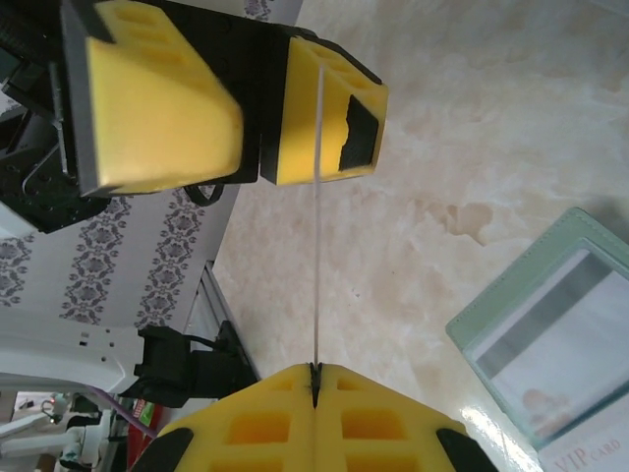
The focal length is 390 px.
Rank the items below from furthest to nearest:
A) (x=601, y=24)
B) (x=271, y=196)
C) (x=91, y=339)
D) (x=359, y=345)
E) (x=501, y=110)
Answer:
(x=271, y=196) > (x=91, y=339) > (x=359, y=345) > (x=501, y=110) > (x=601, y=24)

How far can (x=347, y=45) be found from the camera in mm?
484

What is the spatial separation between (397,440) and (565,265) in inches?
7.09

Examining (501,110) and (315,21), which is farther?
(315,21)

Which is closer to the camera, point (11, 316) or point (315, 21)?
point (11, 316)

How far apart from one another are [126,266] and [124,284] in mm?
39

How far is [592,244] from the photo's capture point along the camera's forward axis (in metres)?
0.189

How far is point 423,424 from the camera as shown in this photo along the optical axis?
6.4 cm

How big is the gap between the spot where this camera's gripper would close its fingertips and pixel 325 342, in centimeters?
30.4

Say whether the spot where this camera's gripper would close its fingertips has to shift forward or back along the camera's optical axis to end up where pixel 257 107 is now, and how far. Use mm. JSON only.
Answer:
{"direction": "forward", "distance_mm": 75}

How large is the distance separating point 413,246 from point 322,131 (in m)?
0.203

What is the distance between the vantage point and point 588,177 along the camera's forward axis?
8.32 inches

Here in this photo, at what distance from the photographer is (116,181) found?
0.317 ft

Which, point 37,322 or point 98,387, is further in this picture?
point 98,387

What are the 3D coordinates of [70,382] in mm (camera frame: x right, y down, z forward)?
(-292, 169, 457)

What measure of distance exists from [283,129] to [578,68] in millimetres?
195

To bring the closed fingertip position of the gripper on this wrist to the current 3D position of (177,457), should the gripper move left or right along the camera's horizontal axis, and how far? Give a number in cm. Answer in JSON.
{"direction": "left", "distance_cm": 2.1}

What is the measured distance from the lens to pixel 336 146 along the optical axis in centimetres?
12.7

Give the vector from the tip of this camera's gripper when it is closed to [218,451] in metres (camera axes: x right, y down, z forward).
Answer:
(-0.015, -0.003, -0.035)

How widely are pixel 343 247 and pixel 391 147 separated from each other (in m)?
0.109

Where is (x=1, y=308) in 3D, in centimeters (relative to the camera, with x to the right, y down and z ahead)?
(-30.9, 6.7, 37.7)

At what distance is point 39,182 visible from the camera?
0.223 meters

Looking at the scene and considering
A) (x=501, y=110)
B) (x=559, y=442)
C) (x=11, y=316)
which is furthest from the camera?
(x=11, y=316)

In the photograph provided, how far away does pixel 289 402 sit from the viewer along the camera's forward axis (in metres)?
0.072

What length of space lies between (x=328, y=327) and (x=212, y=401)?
1.076 ft

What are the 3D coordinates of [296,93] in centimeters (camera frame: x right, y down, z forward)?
(-0.7, -5.5, 14.4)

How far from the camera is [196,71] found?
0.305 feet
